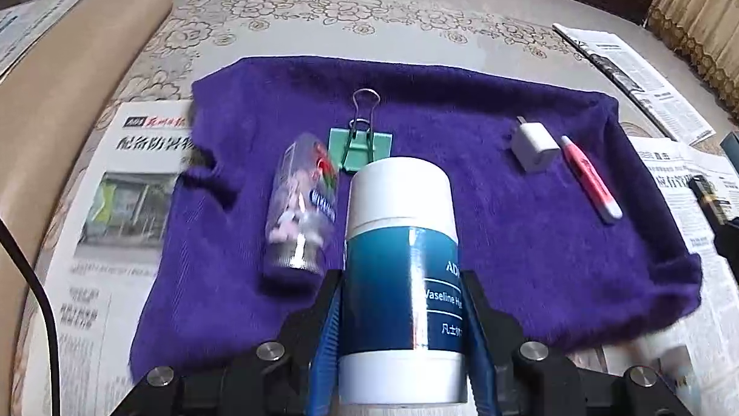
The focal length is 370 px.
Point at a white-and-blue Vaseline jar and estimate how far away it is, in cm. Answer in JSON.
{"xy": [401, 332], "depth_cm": 8.6}
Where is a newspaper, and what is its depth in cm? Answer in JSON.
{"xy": [607, 50], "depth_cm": 51.0}
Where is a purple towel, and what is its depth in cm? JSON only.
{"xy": [580, 283], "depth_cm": 22.2}
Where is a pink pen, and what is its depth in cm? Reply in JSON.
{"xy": [600, 195], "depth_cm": 26.3}
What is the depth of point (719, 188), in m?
0.348
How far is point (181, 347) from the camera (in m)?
0.129
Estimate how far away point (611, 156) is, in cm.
29.8
